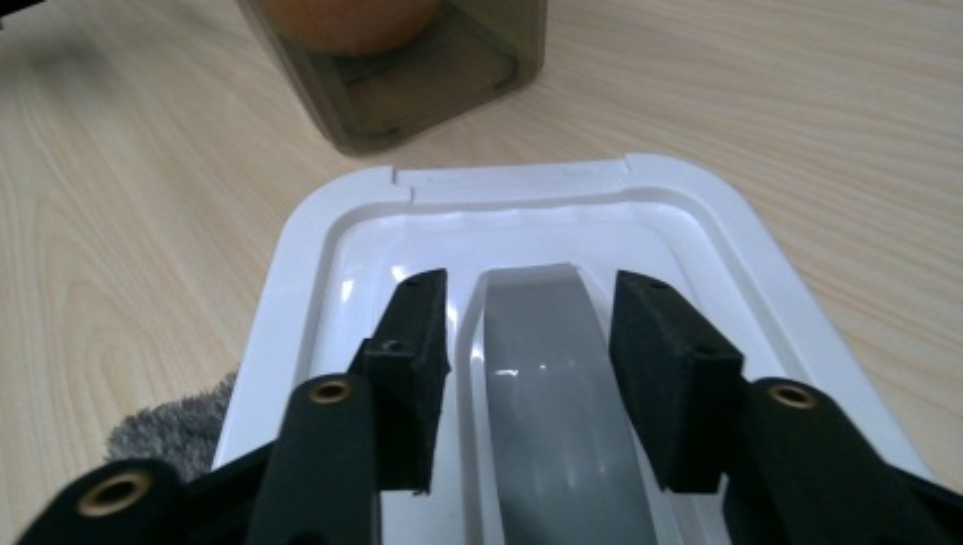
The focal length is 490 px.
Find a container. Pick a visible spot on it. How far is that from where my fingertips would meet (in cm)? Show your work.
Where the fingertips would meet: pixel (520, 310), depth ≈ 11.2 cm
Container: pixel (391, 62), depth ≈ 21.5 cm
Forward = object depth − fingertip depth = 21.5 − 11.2 = 10.3 cm
Right of the fingertips ≈ -4.8 cm
Down from the fingertips ≈ -10.1 cm
Distance = √(forward² + right² + down²) = √(10.3² + (-4.8)² + (-10.1)²) = 15.2 cm
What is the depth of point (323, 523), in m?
0.048
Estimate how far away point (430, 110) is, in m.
0.244
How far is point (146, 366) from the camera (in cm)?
18.4
